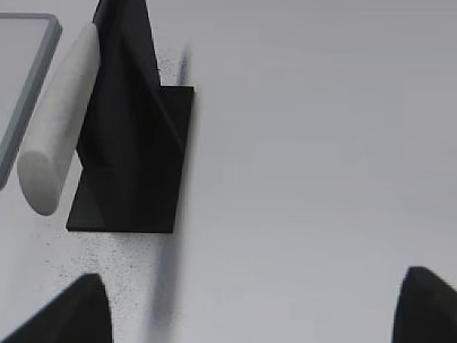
The handle sits 27.1 centimeters from the camera.
Edge to edge, the handle spans 2.4 centimeters.
The scene depth at the stand is 40.8 centimeters.
